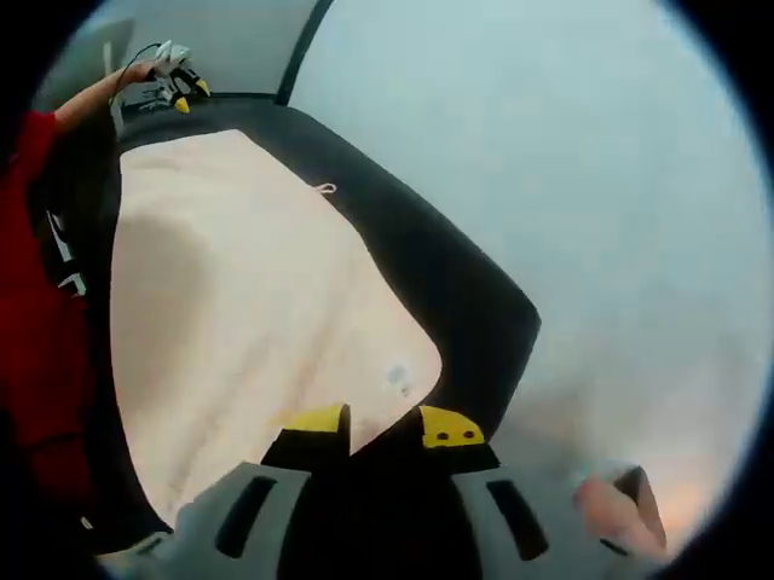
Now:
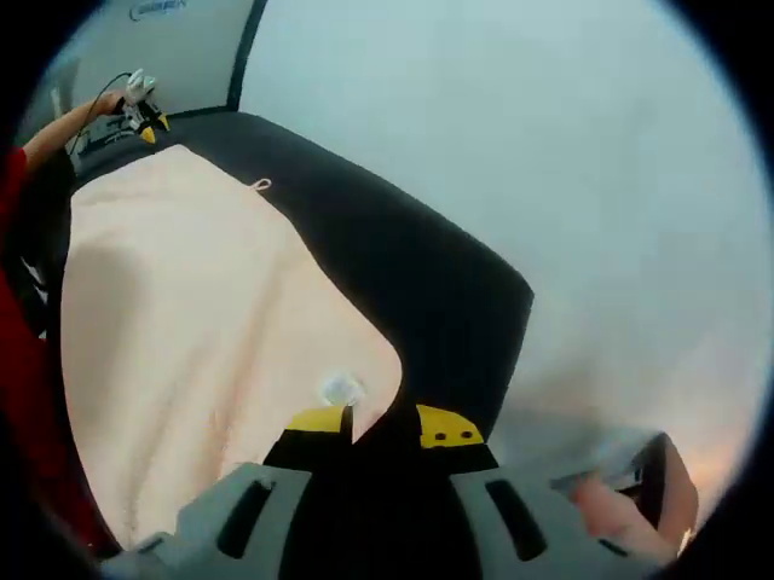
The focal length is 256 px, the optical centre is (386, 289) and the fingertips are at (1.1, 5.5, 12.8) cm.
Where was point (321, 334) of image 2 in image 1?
[383, 334]
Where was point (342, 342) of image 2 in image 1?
[399, 345]
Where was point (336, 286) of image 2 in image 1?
[395, 295]
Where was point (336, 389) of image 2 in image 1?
[392, 385]
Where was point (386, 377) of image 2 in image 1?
[431, 377]
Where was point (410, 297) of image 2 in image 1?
[450, 314]
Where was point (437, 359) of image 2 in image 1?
[467, 367]
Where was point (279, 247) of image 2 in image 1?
[346, 251]
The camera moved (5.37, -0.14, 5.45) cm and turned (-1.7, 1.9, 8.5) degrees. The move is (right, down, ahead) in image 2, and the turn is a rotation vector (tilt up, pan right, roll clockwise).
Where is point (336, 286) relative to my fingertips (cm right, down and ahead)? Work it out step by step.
Match in image 1: (395, 295)
Lens distortion: small
Corrected for the turn = (395, 295) rotated by (1.7, -1.9, -8.5) degrees = (387, 287)
Shift in x = 387 - 336 = 51 px
Pixels from centre = 387 - 386 = 1 px
Depth = (focal length * move right - pixels from centre * move ahead) / shift = (256 * 5.37 - 1 * 5.45) / 51 = (1374.72 - 5.45) / 51 = 1369.27 / 51 = 26.8 cm
Right of the camera = (x - centre x) * depth / focal length = (336 - 386) * 26.8 / 256 = -5.2 cm
Down from the camera = (y - centre y) * depth / focal length = (286 - 289) * 26.8 / 256 = -0.3 cm
From the fingertips = (right, down, depth) - fingertips = (-5.2, -0.3, 26.8) - (1.1, 5.5, 12.8) = (-6.3, -5.8, 14.0) cm
Between the fingers? no
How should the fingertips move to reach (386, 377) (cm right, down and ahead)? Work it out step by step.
Match in image 1: (431, 377)
Lens distortion: too large to triangulate
Depth by eye: about 21.0 cm
Right of the camera: about 0.0 cm
Down from the camera: about 7.6 cm
From the fingertips = (right, down, depth) - fingertips = (0.0, 7.6, 21.0) - (1.1, 5.5, 12.8) = (-1.1, 2.1, 8.2) cm
Between the fingers? no
